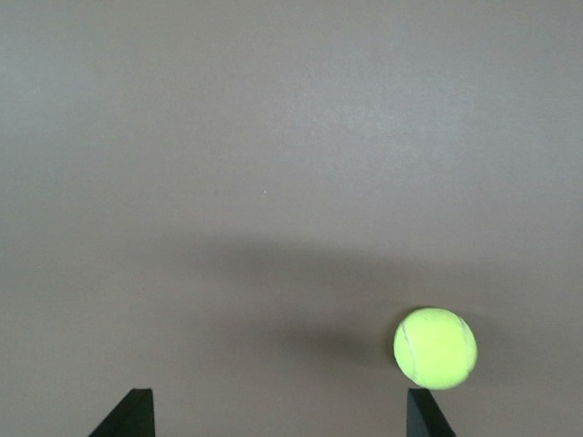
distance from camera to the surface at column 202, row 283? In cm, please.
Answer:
39.8 cm.
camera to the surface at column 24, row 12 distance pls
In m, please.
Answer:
0.401 m.
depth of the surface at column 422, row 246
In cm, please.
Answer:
36.5 cm.
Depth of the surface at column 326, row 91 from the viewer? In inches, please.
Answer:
14.4 in.
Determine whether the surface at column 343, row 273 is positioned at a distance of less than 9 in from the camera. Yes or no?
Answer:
No.
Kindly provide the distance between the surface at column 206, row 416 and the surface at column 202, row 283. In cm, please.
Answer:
13.2 cm.
